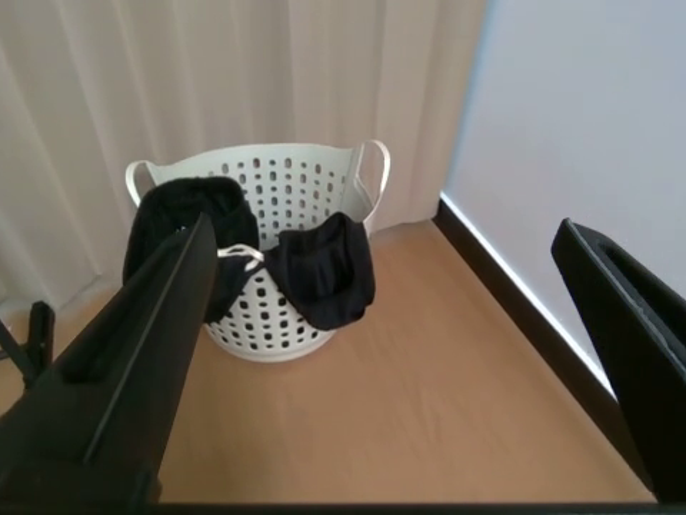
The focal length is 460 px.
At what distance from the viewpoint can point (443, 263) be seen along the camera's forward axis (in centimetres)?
124.2

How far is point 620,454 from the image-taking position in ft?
2.857

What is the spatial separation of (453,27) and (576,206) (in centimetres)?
43.9

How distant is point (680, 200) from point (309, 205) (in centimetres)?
71.1

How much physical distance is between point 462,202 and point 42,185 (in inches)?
37.44

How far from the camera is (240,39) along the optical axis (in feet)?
2.764

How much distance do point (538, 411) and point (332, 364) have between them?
432mm

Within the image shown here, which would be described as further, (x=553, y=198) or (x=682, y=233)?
(x=553, y=198)

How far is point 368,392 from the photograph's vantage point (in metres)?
0.951

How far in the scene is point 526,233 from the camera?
100.4cm

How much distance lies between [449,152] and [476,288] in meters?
0.349

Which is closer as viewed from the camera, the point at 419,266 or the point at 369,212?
the point at 369,212

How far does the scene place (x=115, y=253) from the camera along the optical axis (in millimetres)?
1052

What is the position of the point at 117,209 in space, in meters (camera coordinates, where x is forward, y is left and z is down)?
(0.955, 0.459, -0.098)

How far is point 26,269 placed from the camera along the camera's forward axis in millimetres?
955

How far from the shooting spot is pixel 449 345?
3.436ft

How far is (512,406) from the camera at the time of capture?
3.091 ft

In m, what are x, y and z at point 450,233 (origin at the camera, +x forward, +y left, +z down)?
(1.288, -0.298, -0.066)

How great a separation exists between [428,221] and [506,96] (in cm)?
47.0

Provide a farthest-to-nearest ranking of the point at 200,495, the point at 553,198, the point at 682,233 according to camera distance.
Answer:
the point at 553,198 > the point at 200,495 > the point at 682,233

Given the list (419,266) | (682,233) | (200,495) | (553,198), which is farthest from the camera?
(419,266)

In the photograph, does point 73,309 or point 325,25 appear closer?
point 325,25

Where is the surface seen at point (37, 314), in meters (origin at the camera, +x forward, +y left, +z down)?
(1.024, 0.668, 0.123)
